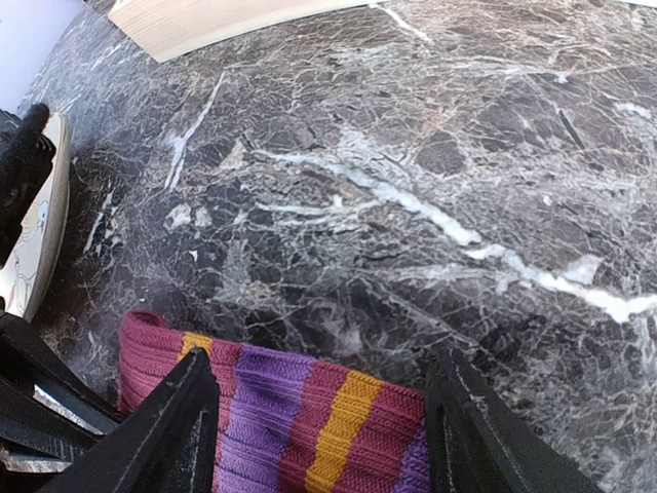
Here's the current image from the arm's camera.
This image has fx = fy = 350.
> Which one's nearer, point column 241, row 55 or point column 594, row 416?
The nearer one is point column 594, row 416.
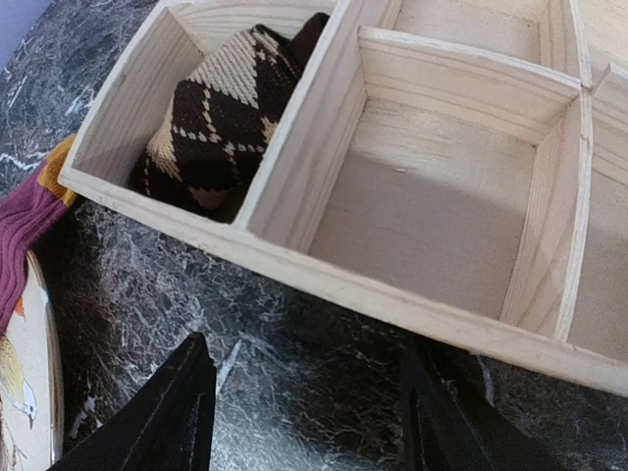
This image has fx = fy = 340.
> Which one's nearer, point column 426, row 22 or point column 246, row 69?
The nearer one is point column 246, row 69.
